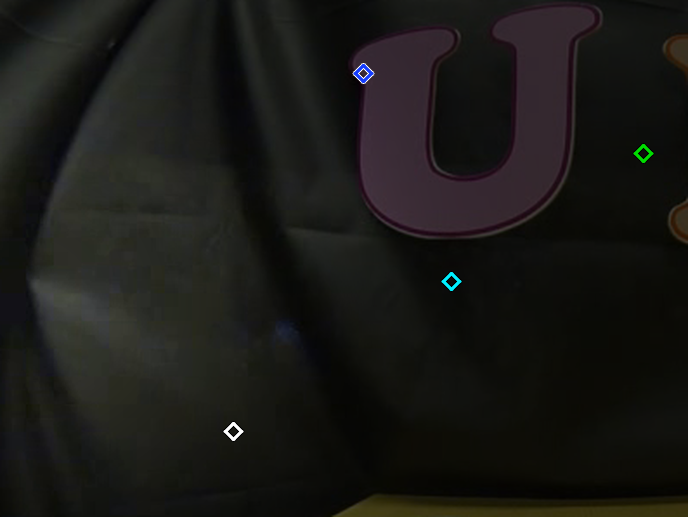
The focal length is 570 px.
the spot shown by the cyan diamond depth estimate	59.7 cm
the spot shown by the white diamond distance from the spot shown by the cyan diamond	32.3 cm
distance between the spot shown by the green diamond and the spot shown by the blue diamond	34.6 cm
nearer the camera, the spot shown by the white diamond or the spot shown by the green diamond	the spot shown by the green diamond
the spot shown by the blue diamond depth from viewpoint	65.4 cm
